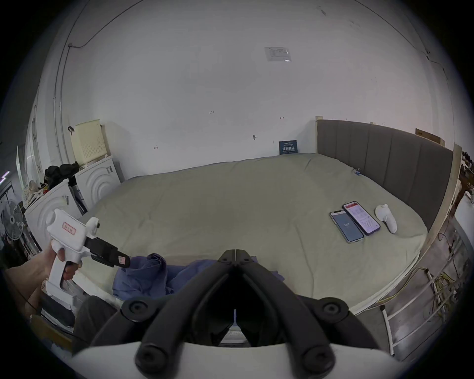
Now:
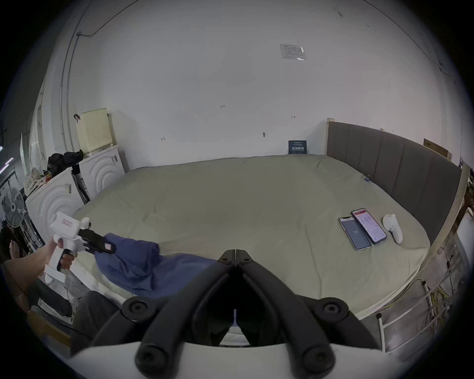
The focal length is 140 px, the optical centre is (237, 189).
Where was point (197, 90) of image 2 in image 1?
[186, 98]
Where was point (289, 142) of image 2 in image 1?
[280, 143]
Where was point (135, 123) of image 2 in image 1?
[128, 133]
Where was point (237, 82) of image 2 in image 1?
[225, 88]
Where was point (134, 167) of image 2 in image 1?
[129, 177]
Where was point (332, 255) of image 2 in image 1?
[323, 249]
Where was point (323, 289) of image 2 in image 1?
[315, 282]
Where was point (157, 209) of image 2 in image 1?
[152, 215]
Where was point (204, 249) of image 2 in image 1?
[198, 250]
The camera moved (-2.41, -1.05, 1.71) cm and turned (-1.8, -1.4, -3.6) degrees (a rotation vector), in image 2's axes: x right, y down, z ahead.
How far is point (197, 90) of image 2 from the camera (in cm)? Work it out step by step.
Match in image 1: (186, 98)
Lens distortion: too large to triangulate
Estimated depth ≈ 99.5 cm
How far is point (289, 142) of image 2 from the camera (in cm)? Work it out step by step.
Match in image 1: (280, 143)
Lens distortion: too large to triangulate
Estimated depth ≈ 116.5 cm
